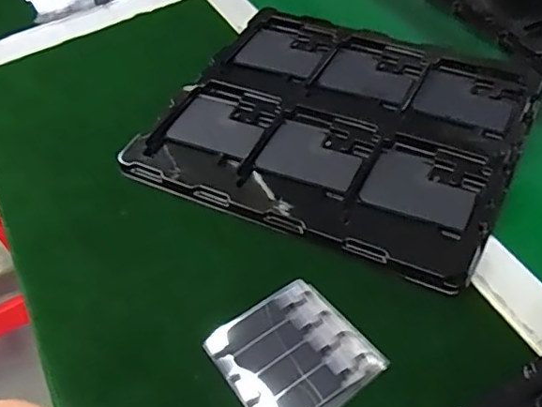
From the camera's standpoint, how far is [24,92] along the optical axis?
64.2cm

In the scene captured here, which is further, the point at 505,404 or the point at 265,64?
the point at 265,64

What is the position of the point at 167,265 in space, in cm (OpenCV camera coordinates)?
(-8.3, 5.0, 45.4)

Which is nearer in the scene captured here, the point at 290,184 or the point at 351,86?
the point at 290,184

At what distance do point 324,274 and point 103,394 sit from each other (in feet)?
0.59

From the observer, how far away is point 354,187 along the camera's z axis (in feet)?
1.58

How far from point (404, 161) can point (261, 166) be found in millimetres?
128

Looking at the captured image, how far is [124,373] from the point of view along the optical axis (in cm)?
39.5

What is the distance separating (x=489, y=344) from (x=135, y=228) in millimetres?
292

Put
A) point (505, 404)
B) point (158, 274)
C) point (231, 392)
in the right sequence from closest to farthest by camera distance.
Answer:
1. point (505, 404)
2. point (231, 392)
3. point (158, 274)

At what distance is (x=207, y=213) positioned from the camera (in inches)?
18.96

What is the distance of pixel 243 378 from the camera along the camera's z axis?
0.38 meters

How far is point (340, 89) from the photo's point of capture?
56.8 cm

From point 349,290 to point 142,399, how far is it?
0.17 m

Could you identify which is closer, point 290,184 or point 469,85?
point 290,184

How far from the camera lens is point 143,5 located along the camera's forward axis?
71.8cm

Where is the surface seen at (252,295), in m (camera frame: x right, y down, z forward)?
(-0.014, 0.070, 0.426)

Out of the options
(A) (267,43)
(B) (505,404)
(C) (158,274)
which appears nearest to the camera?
(B) (505,404)

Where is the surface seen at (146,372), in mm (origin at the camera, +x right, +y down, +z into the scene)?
(-87, 119, 394)

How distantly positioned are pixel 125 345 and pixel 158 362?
3.1 cm

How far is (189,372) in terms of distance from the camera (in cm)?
39.0

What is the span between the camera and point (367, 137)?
0.52 m

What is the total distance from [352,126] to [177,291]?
22.5 centimetres
